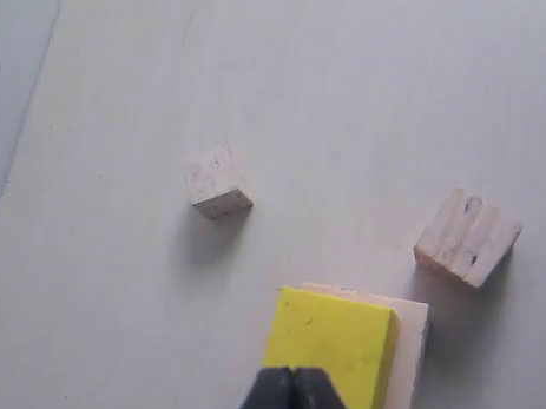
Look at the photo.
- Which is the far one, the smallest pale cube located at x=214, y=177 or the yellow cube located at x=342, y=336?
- Farther: the smallest pale cube
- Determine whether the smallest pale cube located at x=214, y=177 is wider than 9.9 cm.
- no
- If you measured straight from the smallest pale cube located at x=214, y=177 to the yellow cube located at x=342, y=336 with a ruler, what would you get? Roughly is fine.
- approx 20 cm
